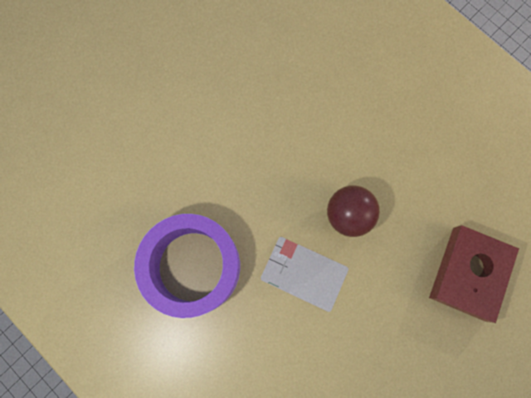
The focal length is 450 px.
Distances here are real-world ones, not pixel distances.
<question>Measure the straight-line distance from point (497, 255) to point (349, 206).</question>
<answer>17.4 centimeters.</answer>
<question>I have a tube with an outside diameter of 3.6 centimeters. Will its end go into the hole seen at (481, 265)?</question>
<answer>No.</answer>
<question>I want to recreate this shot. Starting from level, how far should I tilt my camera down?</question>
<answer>79°.</answer>
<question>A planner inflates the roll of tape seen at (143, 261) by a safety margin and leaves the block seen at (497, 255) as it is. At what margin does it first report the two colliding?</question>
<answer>21.3 centimeters.</answer>
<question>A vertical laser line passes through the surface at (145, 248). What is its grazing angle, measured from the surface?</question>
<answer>90°.</answer>
